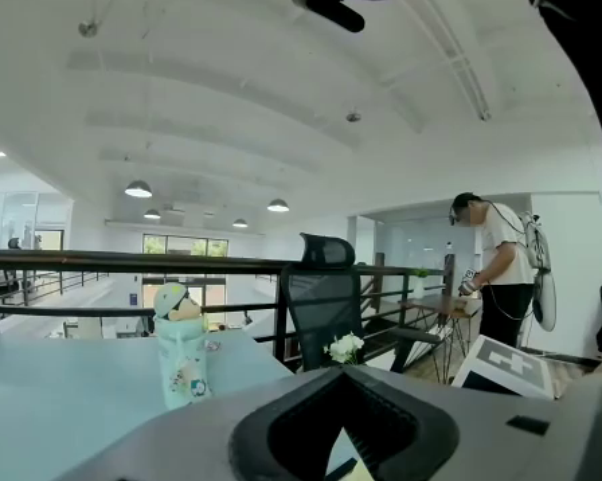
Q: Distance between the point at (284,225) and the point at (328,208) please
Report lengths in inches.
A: approximately 66.1 in
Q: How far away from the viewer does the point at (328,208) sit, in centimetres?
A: approximately 524.3 cm
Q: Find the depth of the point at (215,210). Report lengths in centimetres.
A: approximately 608.9 cm
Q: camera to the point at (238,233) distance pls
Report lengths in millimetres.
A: approximately 6294 mm
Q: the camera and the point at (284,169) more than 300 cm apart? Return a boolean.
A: true
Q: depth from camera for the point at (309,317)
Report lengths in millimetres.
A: approximately 810 mm
